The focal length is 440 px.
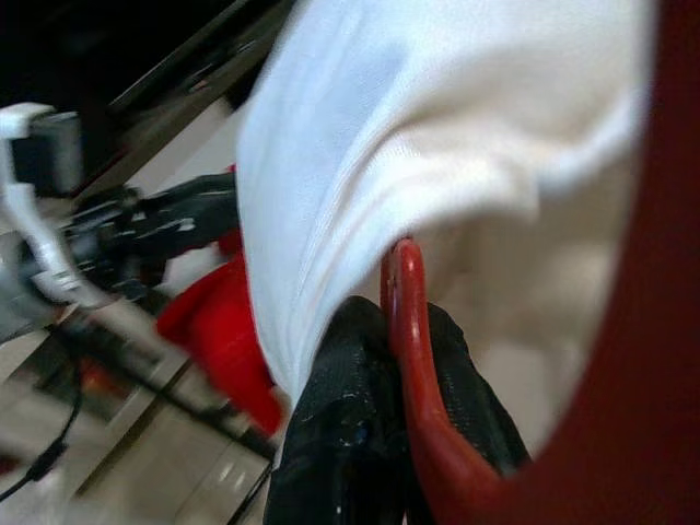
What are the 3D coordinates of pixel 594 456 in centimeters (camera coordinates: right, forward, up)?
(5.9, 10.5, -4.6)

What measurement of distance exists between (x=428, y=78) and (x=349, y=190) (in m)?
0.03

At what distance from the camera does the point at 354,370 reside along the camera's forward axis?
0.214ft

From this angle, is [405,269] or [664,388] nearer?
[405,269]

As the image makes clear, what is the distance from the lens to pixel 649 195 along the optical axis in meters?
0.12

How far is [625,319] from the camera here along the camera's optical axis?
0.407 ft

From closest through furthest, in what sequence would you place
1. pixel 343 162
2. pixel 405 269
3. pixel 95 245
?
pixel 405 269, pixel 343 162, pixel 95 245

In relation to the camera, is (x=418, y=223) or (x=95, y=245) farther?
(x=95, y=245)

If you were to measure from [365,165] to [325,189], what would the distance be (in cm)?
1.2

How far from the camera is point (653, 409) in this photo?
0.344 feet

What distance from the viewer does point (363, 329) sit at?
0.237ft

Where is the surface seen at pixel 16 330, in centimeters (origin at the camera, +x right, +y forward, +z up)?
(-21.8, 29.6, -4.5)

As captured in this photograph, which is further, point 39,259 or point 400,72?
point 39,259

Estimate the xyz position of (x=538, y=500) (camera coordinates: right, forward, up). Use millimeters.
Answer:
(30, 70, -37)

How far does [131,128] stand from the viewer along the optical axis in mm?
886

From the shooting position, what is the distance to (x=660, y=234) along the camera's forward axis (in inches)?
4.81

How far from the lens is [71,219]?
262 mm

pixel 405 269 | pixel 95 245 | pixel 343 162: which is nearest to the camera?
pixel 405 269

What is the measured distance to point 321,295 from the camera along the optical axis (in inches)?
3.38

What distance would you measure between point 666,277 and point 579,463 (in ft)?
0.18

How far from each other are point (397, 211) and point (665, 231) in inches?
3.47

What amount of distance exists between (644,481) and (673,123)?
0.09 metres

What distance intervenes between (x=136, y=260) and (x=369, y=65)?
21.8cm
